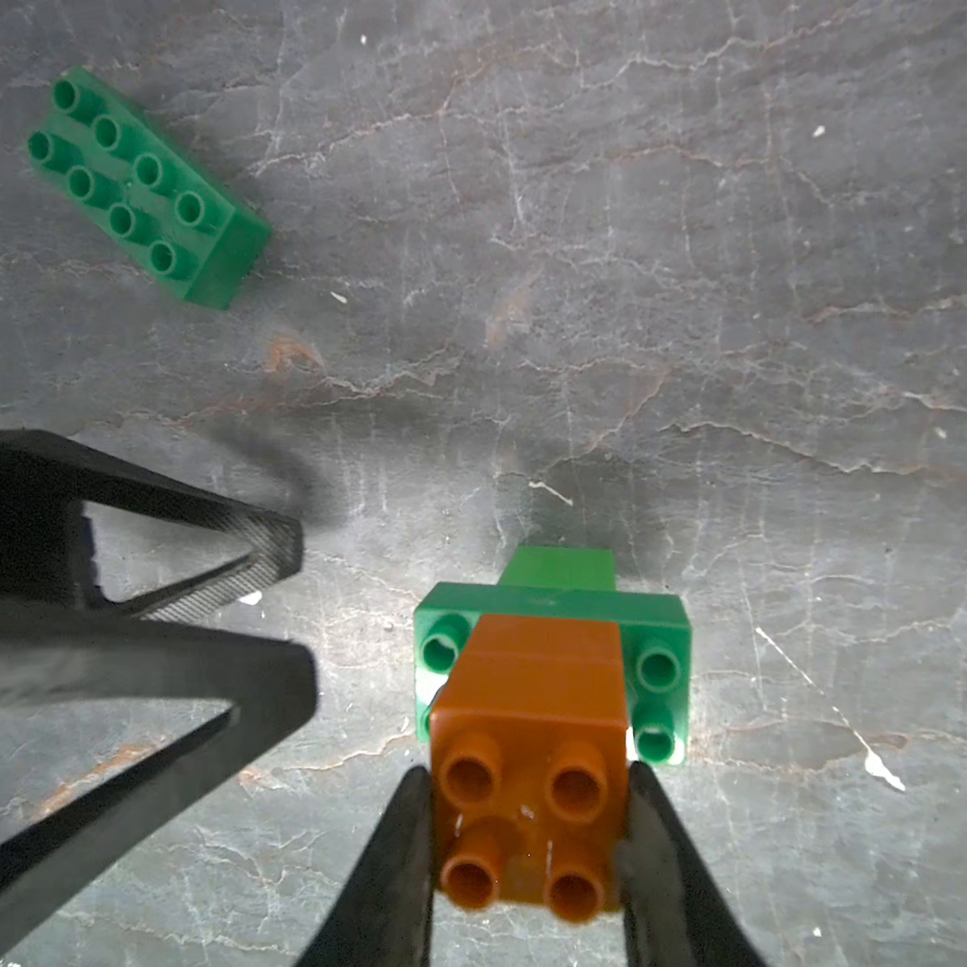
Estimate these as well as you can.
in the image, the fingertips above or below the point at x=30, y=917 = Above.
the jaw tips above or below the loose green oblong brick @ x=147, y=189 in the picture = Below.
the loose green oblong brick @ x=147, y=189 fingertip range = 0.18 metres.
